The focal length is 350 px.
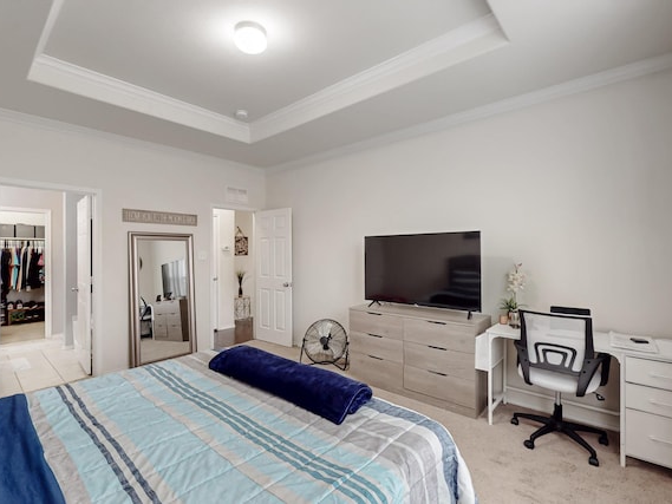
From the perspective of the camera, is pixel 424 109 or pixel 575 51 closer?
pixel 575 51

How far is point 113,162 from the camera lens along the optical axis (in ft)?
12.9

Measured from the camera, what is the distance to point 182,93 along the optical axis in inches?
131

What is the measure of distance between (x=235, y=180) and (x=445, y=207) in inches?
119

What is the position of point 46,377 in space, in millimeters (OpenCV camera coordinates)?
(-3182, 1380, 3930)

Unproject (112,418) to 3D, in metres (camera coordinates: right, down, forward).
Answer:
(-0.99, 0.74, 1.59)

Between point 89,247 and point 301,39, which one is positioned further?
point 89,247

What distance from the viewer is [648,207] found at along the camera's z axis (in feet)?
8.13

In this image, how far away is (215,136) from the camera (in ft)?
12.8

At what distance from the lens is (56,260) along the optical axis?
5662 millimetres

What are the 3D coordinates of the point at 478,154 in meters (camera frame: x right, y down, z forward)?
(1.35, -0.92, 3.28)

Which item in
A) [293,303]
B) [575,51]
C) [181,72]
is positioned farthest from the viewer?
[293,303]

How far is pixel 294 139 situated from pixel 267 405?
10.1ft

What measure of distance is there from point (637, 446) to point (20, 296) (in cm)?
891

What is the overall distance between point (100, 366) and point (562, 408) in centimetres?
447

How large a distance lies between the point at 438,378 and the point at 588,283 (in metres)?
1.42

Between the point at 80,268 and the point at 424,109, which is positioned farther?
the point at 80,268

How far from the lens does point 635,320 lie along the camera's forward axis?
2.53m

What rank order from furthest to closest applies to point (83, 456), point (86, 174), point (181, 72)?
point (86, 174), point (181, 72), point (83, 456)

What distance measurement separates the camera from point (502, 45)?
224cm

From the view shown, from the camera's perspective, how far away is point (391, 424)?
4.84 feet

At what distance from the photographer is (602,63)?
2.46 m

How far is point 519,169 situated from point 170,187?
153 inches
